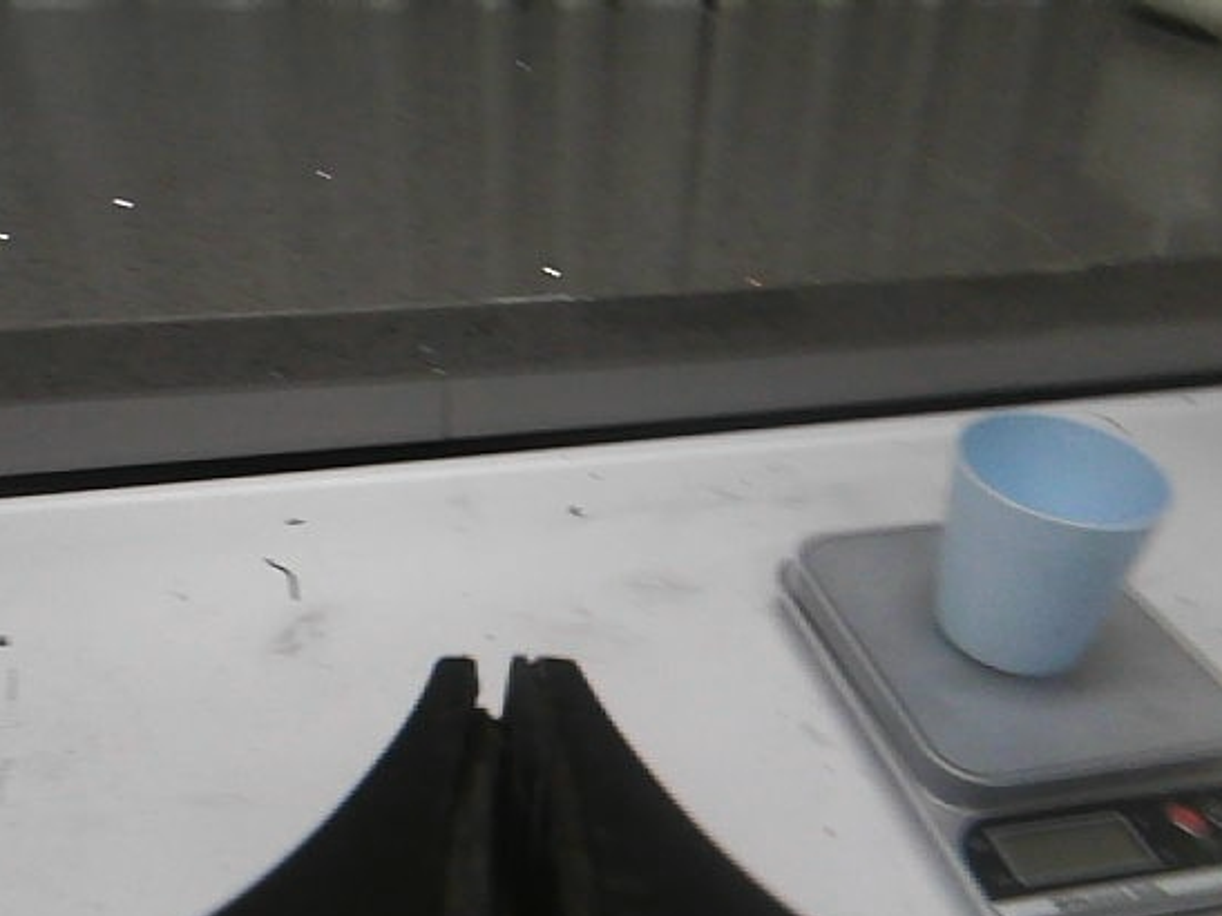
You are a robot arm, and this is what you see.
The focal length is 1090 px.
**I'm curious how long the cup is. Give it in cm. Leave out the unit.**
10.2

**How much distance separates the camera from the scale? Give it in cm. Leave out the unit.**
40.6

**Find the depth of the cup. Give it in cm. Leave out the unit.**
39.6

